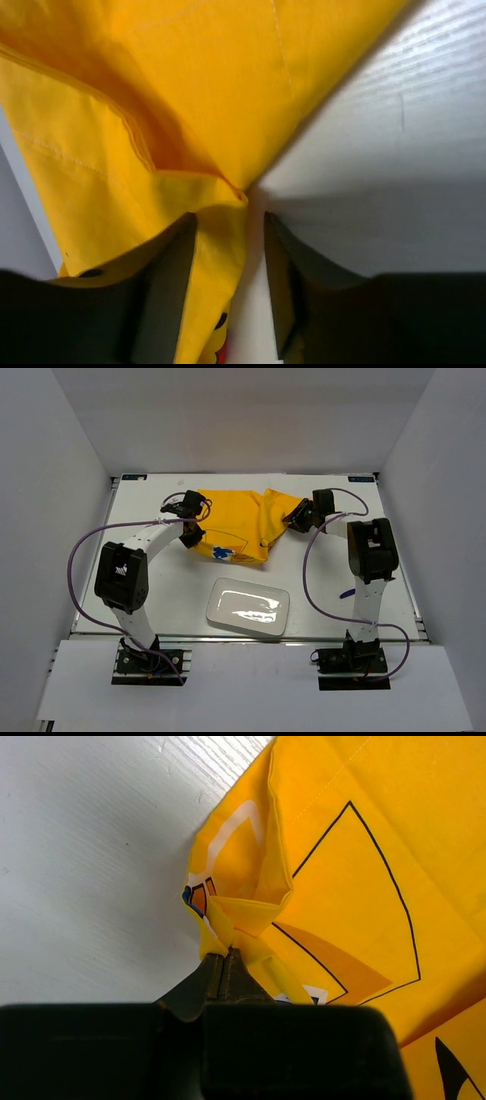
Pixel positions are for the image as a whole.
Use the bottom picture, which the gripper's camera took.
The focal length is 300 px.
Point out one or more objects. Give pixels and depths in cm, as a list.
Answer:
- table (91, 850): 18.0 cm
- mat (364, 887): 21.1 cm

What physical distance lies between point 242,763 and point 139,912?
0.372 feet

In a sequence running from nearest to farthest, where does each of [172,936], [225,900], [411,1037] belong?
[225,900] < [172,936] < [411,1037]

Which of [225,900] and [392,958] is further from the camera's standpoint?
[392,958]

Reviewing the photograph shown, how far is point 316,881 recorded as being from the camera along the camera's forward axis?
0.669 ft

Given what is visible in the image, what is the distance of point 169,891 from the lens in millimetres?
197

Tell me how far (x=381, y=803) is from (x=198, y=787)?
11.5 cm

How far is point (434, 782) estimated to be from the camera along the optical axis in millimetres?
186

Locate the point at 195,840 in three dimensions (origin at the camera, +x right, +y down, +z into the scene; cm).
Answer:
(-2.6, -5.0, 18.3)

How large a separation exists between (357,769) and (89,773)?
155 mm

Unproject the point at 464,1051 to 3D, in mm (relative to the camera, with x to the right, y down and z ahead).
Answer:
(201, 115, 261)

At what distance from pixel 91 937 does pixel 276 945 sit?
13.0cm

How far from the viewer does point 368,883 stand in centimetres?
21.0

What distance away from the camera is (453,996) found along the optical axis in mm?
268

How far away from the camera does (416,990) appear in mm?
262

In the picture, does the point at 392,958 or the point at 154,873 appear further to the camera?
the point at 392,958

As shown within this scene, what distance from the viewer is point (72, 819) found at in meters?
0.17

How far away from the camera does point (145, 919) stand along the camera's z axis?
20.3cm
